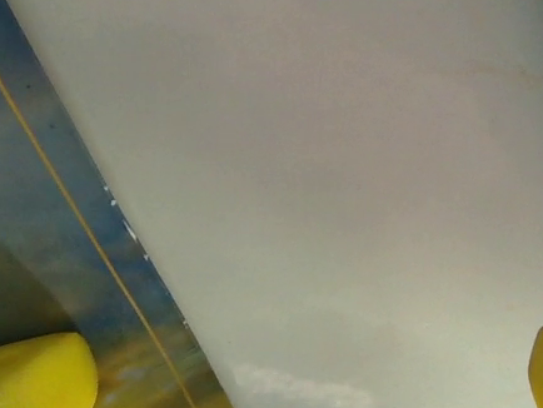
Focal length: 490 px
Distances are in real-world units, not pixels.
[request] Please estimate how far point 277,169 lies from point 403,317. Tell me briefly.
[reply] About 5.0 centimeters.
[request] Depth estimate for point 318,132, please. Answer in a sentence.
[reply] Point 318,132 sits about 10.3 centimeters away.
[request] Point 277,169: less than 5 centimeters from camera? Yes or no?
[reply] No.
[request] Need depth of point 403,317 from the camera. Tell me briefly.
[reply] 12.1 centimeters or so.
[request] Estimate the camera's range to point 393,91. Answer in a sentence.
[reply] I'd estimate 10.5 centimeters.
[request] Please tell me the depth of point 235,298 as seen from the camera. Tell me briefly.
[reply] Approximately 10.7 centimeters.
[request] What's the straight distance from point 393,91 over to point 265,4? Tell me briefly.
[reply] approx 3.3 centimeters
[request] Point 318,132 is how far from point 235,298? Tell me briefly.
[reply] approx 3.9 centimeters
